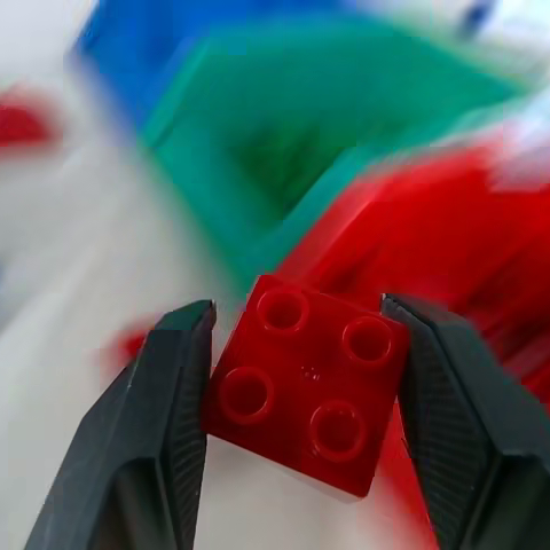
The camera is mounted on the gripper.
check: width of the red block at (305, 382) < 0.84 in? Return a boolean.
False
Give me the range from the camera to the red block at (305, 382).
8.0 cm or so.
